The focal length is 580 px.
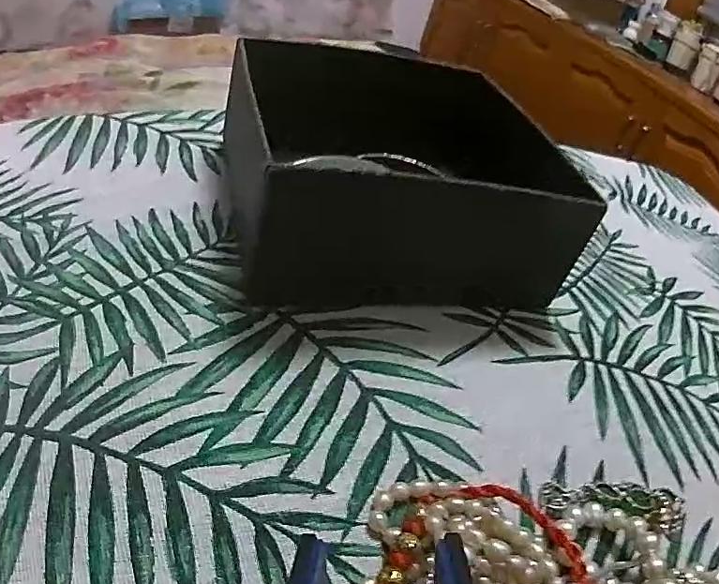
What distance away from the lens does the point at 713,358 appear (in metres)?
0.26

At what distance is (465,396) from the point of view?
19.2 centimetres

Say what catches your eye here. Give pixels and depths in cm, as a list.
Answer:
- black box (411, 221): 18.8 cm

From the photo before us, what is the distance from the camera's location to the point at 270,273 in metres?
0.19

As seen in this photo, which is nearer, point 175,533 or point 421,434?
point 175,533

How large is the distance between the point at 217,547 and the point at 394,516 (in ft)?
0.16

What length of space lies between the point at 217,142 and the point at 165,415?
0.557ft

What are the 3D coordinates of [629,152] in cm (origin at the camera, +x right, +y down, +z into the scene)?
(69.9, -39.8, 138.6)

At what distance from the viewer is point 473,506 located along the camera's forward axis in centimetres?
14.1

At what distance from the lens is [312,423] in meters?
0.17

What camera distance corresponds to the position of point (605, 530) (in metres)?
0.16

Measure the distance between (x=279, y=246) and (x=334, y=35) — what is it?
6.896ft

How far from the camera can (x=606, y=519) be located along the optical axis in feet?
0.53

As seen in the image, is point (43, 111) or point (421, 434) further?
point (43, 111)

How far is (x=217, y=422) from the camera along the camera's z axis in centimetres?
16.1

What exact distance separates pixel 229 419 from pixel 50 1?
6.681 feet

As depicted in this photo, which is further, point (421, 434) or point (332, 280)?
point (332, 280)

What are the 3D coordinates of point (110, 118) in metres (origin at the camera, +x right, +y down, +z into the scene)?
(-0.133, -0.099, 0.283)
